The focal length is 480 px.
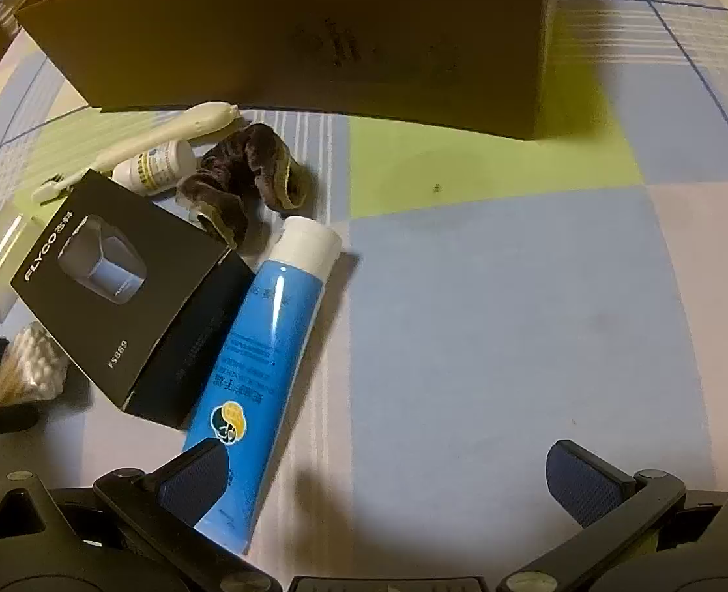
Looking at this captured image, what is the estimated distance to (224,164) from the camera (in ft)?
0.745

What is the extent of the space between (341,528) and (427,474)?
0.040 metres

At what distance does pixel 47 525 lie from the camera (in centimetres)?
6.2

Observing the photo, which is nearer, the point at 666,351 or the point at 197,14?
the point at 666,351

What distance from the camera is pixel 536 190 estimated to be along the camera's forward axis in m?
0.217

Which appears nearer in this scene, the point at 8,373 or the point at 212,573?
the point at 212,573

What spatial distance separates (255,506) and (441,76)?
207 millimetres

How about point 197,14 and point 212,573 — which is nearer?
point 212,573

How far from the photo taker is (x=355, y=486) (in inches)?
7.14

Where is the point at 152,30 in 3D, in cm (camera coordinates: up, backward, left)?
(15.4, -23.2, 12.2)

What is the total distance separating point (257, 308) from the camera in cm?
19.6

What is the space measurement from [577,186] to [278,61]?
165 millimetres

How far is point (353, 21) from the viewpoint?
0.641 feet

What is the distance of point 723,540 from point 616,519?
0.020 m

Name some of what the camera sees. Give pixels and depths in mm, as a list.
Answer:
- blue tube [259,359]: 192 mm

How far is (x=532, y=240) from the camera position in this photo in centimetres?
20.8

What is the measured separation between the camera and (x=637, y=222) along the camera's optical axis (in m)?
0.199

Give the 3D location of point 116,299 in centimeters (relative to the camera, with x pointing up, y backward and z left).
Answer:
(0.0, -19.1, 10.6)
